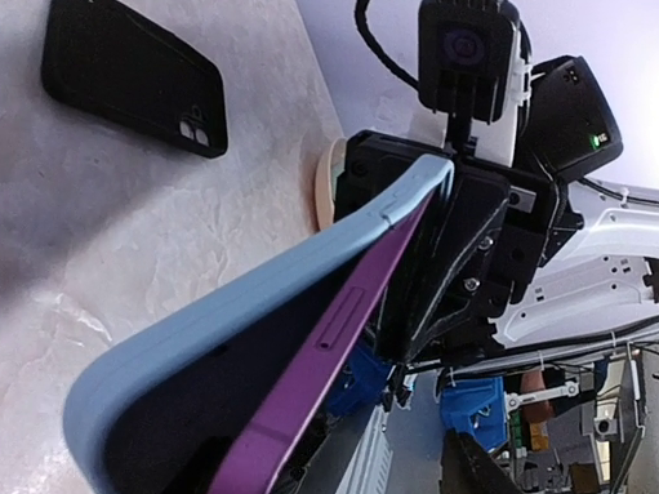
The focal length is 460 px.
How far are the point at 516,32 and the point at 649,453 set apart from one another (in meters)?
5.376

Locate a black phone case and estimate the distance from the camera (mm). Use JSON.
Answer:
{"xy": [132, 69], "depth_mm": 236}

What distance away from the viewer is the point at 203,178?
29.7 cm

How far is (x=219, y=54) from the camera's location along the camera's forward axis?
1.132ft

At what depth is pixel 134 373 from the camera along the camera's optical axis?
62 mm

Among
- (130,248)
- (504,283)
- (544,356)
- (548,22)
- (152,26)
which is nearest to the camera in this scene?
(504,283)

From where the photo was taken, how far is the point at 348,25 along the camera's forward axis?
24.32 inches

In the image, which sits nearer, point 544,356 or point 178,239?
point 178,239

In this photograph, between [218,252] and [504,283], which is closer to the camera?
[504,283]

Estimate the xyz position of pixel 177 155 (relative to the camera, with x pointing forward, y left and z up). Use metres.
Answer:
(0.273, 0.096, 0.057)

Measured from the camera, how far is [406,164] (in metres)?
0.190

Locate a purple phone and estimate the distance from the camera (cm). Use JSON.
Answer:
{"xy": [306, 397], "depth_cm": 6.8}

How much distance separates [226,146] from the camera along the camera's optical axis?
309 millimetres

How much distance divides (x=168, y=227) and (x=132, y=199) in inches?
1.22

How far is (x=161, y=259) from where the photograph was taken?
24.4 cm

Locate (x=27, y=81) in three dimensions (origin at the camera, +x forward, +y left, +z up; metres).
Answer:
(0.171, 0.142, 0.076)

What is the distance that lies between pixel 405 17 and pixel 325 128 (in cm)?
21.9

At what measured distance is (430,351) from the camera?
1.793 ft

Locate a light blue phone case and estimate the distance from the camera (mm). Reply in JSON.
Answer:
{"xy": [190, 346], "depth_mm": 67}

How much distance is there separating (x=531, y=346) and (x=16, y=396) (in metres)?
0.841
